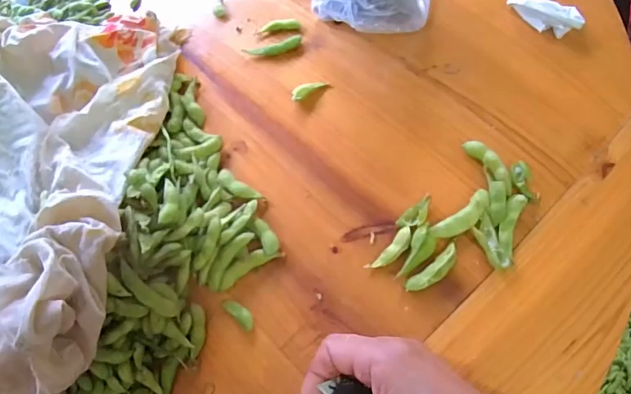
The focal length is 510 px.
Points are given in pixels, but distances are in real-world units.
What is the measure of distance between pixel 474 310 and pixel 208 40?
36.1 centimetres

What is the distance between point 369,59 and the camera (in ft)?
1.443

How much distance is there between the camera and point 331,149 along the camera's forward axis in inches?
15.99

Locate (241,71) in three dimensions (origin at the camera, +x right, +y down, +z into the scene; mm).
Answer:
(-68, -119, 461)

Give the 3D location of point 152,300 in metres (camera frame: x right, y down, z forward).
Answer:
(-0.117, 0.071, 0.342)

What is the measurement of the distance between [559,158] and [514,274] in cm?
10.5

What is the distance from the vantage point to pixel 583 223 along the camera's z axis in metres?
0.341

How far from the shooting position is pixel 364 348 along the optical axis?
27.1cm

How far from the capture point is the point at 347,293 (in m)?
0.356

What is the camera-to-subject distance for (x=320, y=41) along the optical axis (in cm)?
45.7

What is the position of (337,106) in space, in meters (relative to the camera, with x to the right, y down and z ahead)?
(0.018, -0.077, 0.423)

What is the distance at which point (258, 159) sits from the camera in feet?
1.370

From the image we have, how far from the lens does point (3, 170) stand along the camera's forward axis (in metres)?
0.366

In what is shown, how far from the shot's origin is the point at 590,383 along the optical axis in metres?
0.298
